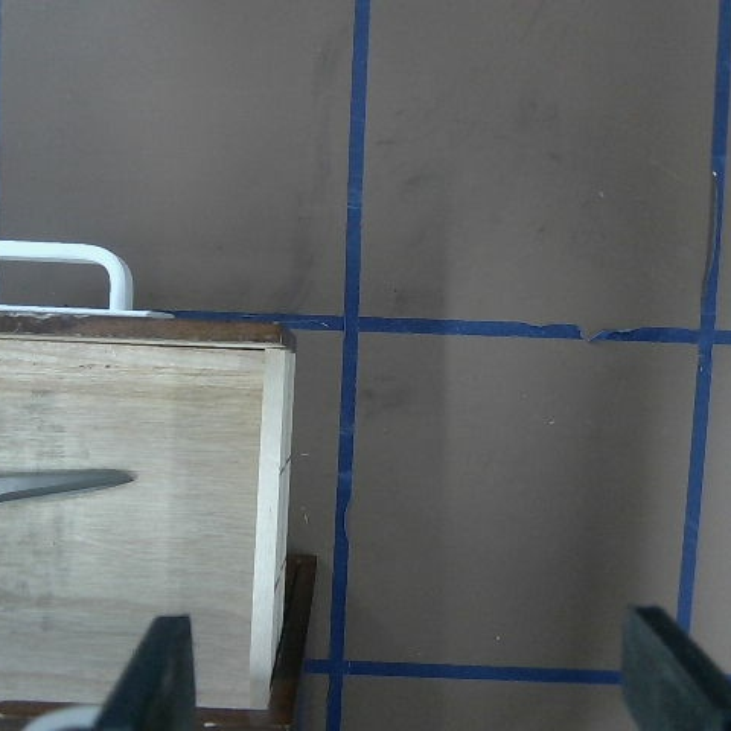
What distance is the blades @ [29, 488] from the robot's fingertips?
0.25 m.
